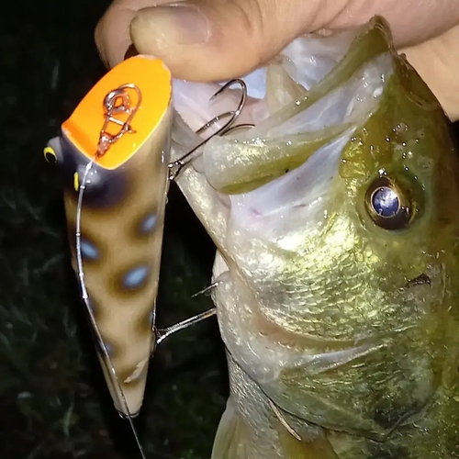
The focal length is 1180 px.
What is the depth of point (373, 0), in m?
0.420
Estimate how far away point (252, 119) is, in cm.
32.7
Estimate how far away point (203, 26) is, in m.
0.334
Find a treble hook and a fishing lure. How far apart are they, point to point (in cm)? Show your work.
Treble hook: at (208, 124), depth ≈ 31.9 cm
Fishing lure: at (126, 213), depth ≈ 30.3 cm
Difference across the image ≈ 3.2 cm
Depth difference = 31.9 - 30.3 = 1.6 cm
Straight-line distance = √(difference across the image² + depth difference²) = √(3.2² + 1.6²) = 3.6 cm
